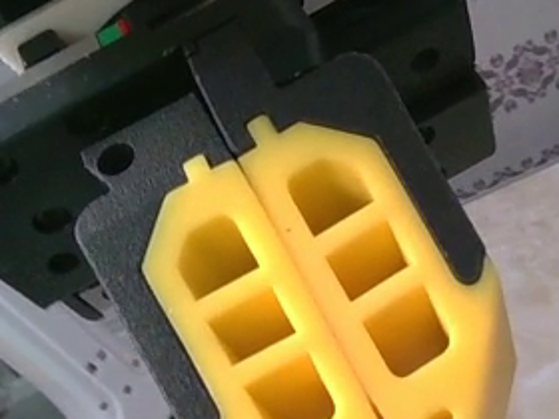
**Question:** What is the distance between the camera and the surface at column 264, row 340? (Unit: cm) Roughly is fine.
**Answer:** Depth: 12 centimetres.

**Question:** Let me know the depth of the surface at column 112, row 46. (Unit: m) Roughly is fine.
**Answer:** Roughly 0.13 metres.

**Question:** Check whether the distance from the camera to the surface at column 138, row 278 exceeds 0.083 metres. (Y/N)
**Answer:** Y.

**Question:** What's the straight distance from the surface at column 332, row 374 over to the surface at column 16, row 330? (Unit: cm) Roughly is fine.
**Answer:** My estimate is 40 centimetres.

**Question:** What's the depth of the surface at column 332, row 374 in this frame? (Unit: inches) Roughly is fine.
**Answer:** The surface at column 332, row 374 sits about 4 inches away.

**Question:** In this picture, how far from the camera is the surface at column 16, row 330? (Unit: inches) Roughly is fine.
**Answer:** Close to 19 inches.

